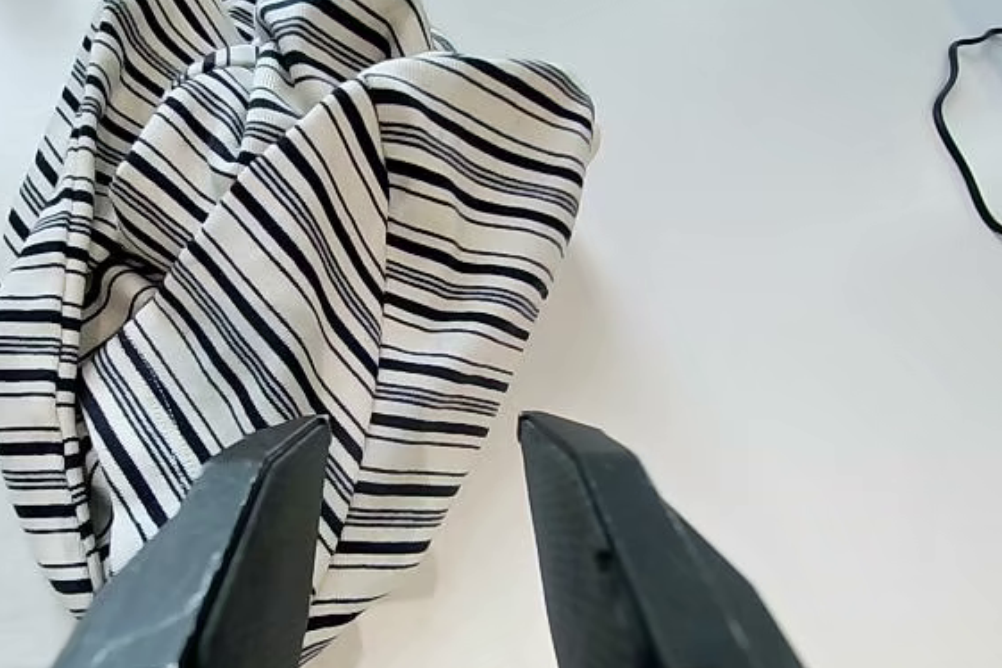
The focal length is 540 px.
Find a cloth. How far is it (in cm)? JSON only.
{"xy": [293, 209], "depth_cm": 13.8}
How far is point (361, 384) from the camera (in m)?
0.147
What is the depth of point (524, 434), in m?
0.100
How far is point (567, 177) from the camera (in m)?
0.163
